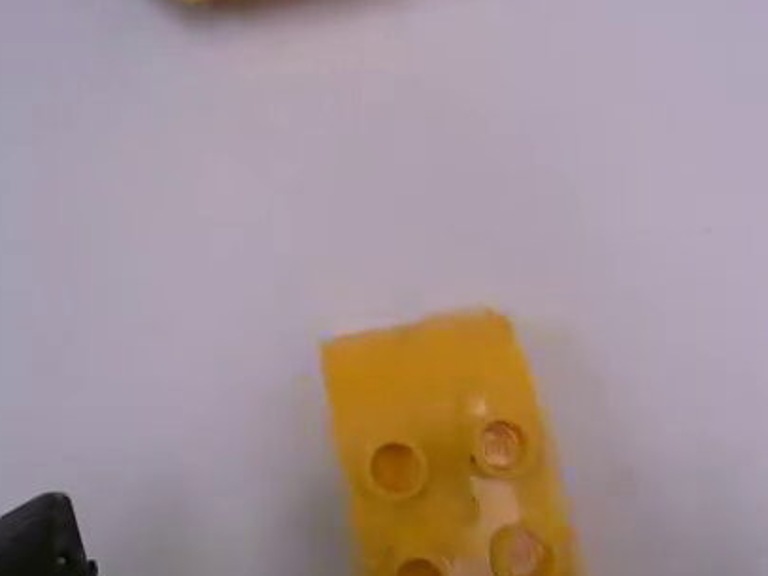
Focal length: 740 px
Gripper-to-yellow four-stud block at (451, 367) alignment offset, please.
Centering the claw on the yellow four-stud block at (451, 367) means moving it 0.3 cm right and 1.0 cm up.

From where this photo was taken, how far away is the yellow four-stud block at (451, 367)?
The camera depth at the yellow four-stud block at (451, 367) is 11.2 cm.

